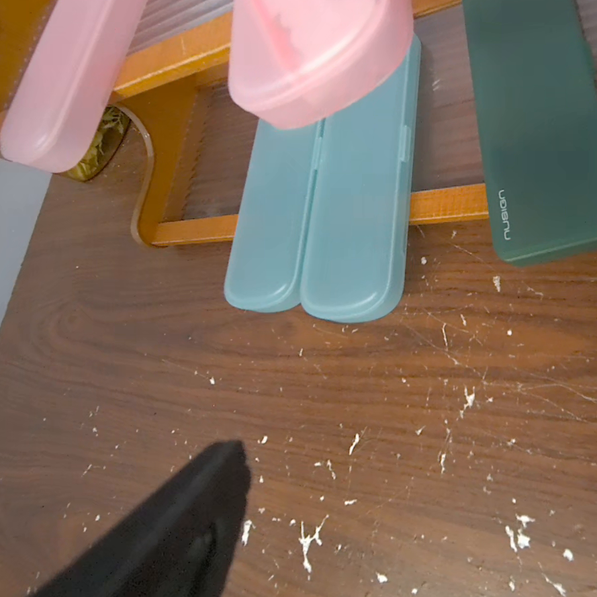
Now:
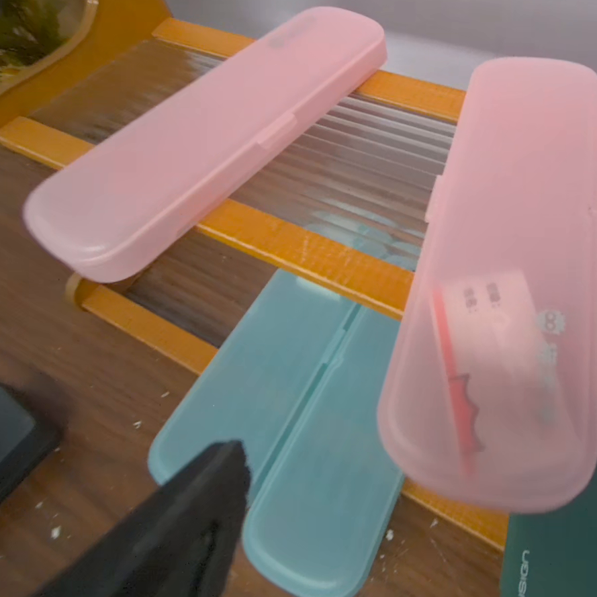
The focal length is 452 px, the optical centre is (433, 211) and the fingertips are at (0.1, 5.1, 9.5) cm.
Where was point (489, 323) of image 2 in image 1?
out of view
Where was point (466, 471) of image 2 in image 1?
[292, 74]
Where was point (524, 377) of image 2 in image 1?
out of view
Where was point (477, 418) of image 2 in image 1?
[290, 35]
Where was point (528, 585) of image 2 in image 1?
[509, 213]
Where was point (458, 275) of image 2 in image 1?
out of view
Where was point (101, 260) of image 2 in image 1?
[48, 145]
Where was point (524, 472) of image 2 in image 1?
[328, 41]
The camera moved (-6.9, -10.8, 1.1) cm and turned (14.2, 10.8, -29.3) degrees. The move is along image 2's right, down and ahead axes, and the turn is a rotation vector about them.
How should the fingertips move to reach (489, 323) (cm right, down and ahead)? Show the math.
Same point in image 1: out of view, so can't triangulate
Estimated depth: about 16.9 cm
Right of the camera: about 2.1 cm
Down from the camera: about 3.9 cm
From the fingertips = (right, down, depth) - fingertips = (2.1, 3.9, 16.9) - (0.1, 5.1, 9.5) = (2.0, -1.2, 7.4) cm
Would closing now pinch that exact spot? no
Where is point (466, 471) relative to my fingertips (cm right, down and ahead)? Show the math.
Same point in image 1: (292, 74)
Lens distortion: small
Corrected for the turn = (292, 74) rotated by (-14.2, -10.8, 29.3) degrees = (267, 109)
Disparity in y = 109 - 471 = -362 px
Pixels from centre = 109 - 211 = -102 px
Depth = (focal length * move down - pixels from centre * move ahead) / disparity = (452 * (-10.8) - (-102) * 1.1) / (-362) = (-4881.6 - (-112.2)) / (-362) = -4769.4 / (-362) = 13.2 cm
Right of the camera: about 0.9 cm
Down from the camera: about 7.1 cm
From the fingertips = (right, down, depth) - fingertips = (0.9, 7.1, 13.2) - (0.1, 5.1, 9.5) = (0.8, 2.0, 3.7) cm
Would closing now pinch that exact spot? no
